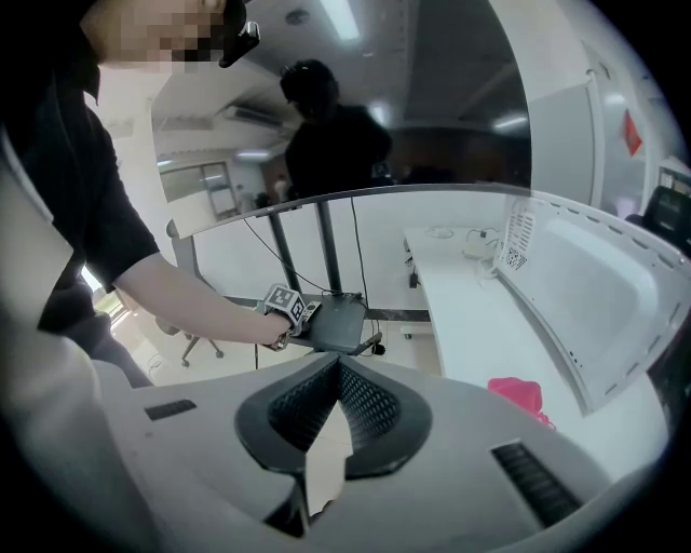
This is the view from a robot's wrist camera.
Q: From this vantage point, how far off is the surface at column 392, row 171, in m? Roughly is fine.
A: 0.28 meters
Q: What's the camera's distance to the surface at column 281, row 273, in m? Roughly is fine.
A: 1.36 meters
Q: What's the as-the-crow-flies distance from the surface at column 388, row 282 to the surface at column 449, row 334, in m? Roughly is fine.
A: 0.85 meters
Q: Can you tell how far the surface at column 472, row 371 is from the camera, in m? Roughly is fine.
A: 0.21 meters
Q: How far is the surface at column 449, row 334 from where the picture was taken, in m? Roughly is fine.
A: 0.28 meters
Q: Given the surface at column 205, row 160 and the surface at column 388, row 282, return the one farther from the camera.
A: The surface at column 388, row 282
Q: Is the camera more than 0.73 meters away from the surface at column 487, row 256? Return a boolean.
A: False
